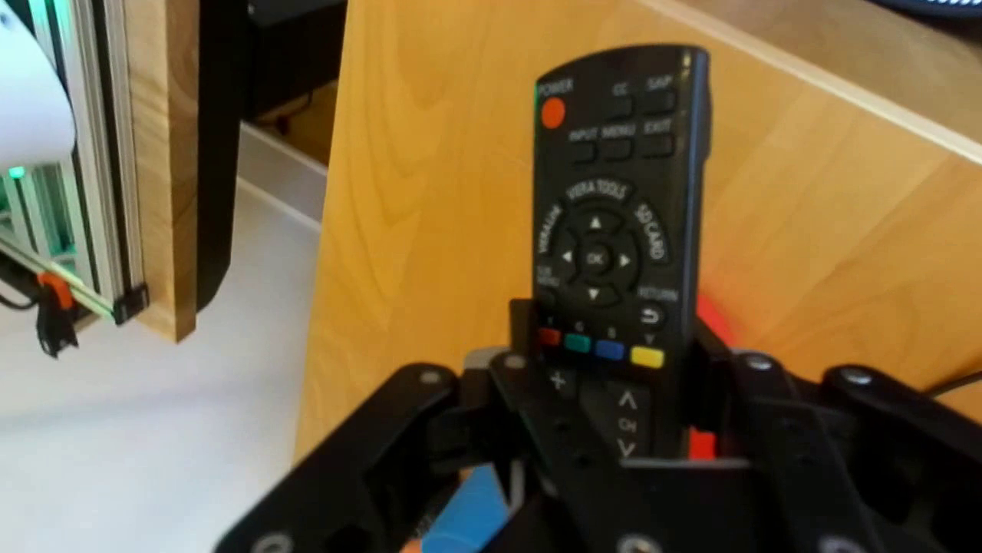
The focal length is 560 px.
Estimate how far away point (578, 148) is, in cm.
14.3
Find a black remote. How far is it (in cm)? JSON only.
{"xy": [622, 102], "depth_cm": 13.4}
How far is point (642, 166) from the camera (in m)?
0.133
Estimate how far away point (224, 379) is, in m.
0.961
